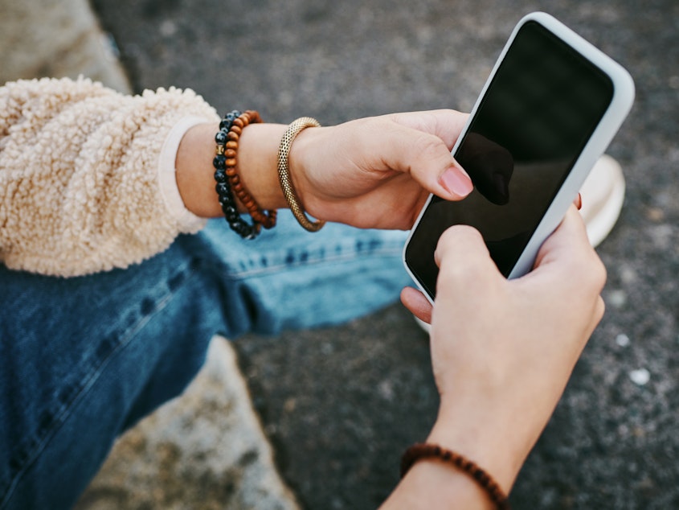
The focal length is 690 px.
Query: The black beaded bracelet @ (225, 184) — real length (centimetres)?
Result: 7.2
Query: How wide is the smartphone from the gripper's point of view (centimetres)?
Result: 6.5
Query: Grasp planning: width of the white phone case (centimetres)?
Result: 6.2
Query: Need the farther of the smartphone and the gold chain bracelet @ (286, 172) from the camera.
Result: gold chain bracelet
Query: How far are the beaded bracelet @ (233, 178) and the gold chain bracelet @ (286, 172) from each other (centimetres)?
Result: 3.1
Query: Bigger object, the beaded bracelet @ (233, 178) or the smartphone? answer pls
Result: smartphone
